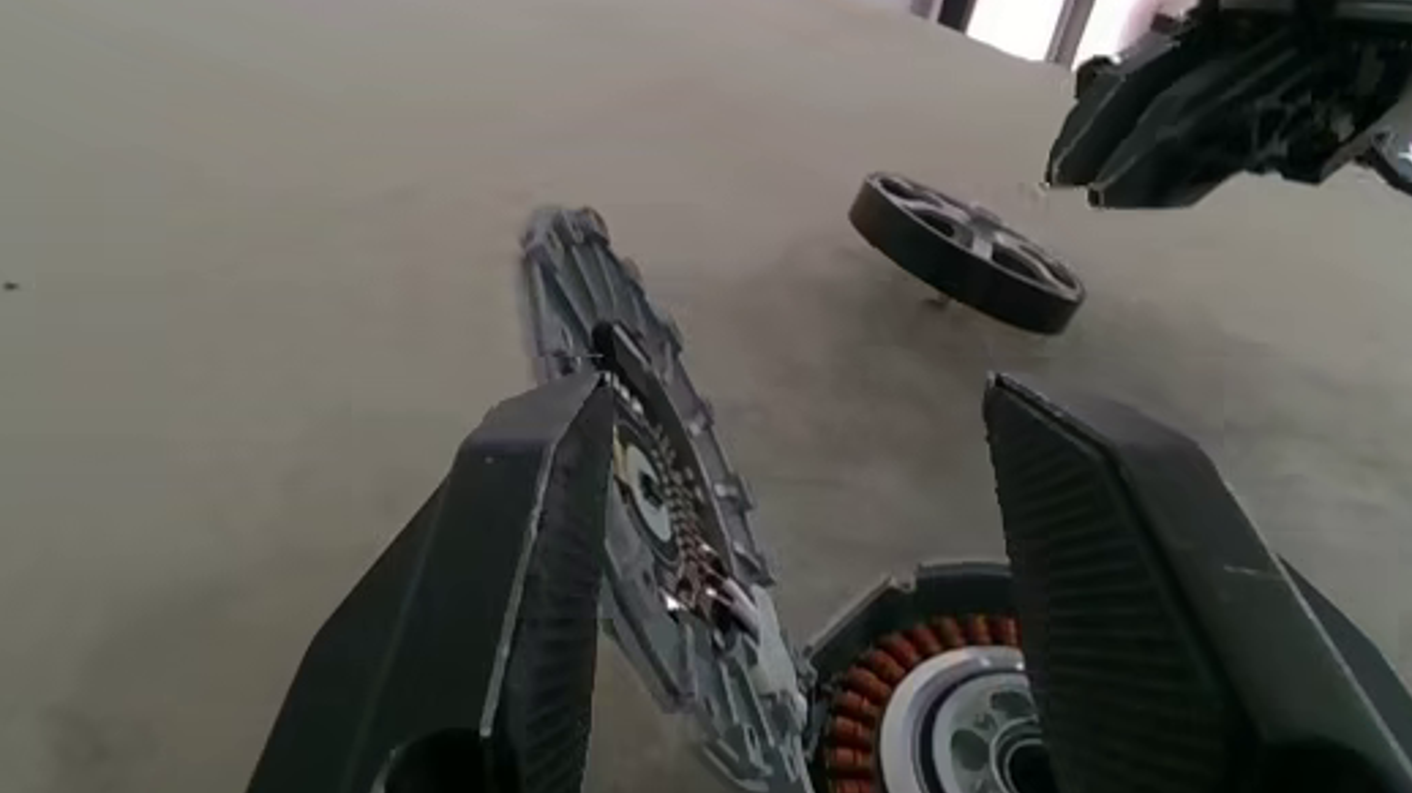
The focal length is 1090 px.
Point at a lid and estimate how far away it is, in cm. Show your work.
Position in the image: (685, 598)
Opposite edges: (581, 211), (737, 784)
Span in the image = √((737 - 581)² + (784 - 211)²) = 594 px
Actual span ≈ 8.4 cm
Distance = focal length × actual span / span in the image = 1090 × 8.4 / 594 = 15.4 cm
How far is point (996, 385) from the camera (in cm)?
11.0
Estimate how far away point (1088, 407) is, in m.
0.091
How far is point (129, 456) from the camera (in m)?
0.226
